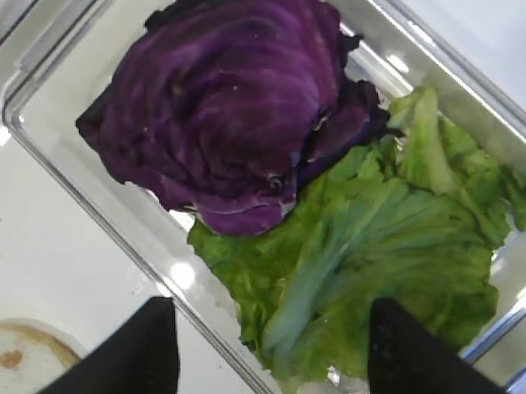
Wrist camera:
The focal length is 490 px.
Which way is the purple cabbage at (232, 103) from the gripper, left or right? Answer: Left.
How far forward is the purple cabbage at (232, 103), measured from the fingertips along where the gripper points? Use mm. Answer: About 95 millimetres.
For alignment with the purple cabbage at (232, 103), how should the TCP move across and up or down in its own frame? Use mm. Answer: 16 millimetres to the left; 38 millimetres up.
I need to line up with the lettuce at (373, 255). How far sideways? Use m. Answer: 0.04 metres to the right.
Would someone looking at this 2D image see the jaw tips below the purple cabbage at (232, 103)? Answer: Yes.
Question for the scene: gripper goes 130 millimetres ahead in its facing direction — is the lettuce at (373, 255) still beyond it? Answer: No.
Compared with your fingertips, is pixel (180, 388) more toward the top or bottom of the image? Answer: Bottom.
